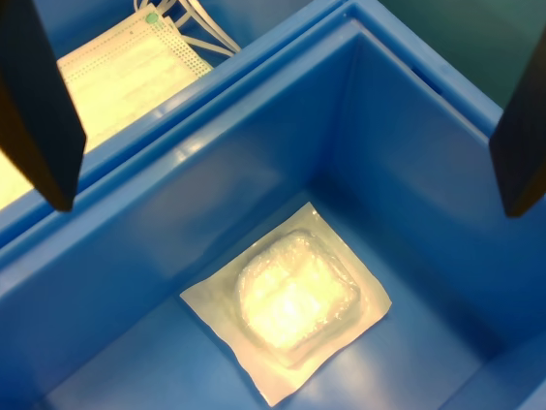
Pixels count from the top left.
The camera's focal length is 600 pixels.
* **3D dist the surface at (217,259) to the blue plastic rectangular bin at (411,161):** 117 millimetres
* **3D dist the surface at (297,73) to the surface at (248,205):** 87 millimetres
* **3D dist the surface at (98,171) to the surface at (124,248):** 36 millimetres
* **3D dist the surface at (330,111) to the surface at (88,405):** 179 millimetres
* **the blue plastic rectangular bin at (411,161) distance to camera:** 260 millimetres
* **lens-to-surface at (330,111) distance:** 276 millimetres
